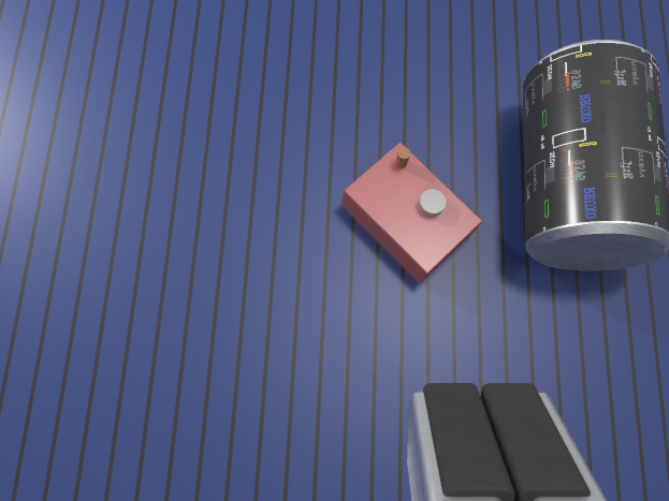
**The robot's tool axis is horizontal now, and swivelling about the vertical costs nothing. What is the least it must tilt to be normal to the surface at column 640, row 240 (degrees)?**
Approximately 1 deg.

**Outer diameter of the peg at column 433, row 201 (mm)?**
Approximately 14 millimeters.

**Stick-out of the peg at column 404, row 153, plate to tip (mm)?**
Approximately 13 millimeters.

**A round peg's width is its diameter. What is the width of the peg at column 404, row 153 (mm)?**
Approximately 7 millimeters.

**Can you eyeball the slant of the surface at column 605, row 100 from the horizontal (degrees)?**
Approximately 13 deg.

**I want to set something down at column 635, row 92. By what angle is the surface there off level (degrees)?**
Approximately 11 deg.

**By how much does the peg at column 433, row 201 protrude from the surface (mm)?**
Approximately 7 millimeters.

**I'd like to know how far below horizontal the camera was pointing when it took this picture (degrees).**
Approximately 73 deg.

